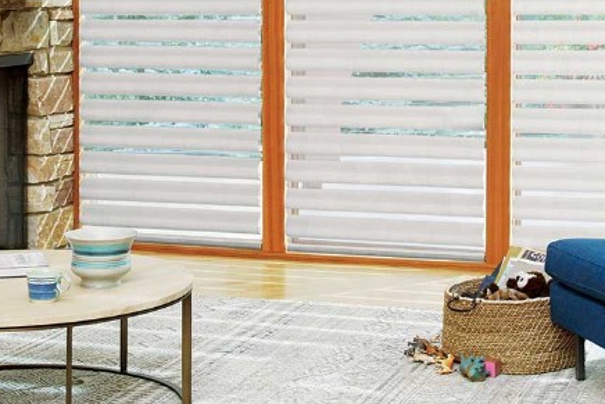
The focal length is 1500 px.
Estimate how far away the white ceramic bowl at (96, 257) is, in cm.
408.2
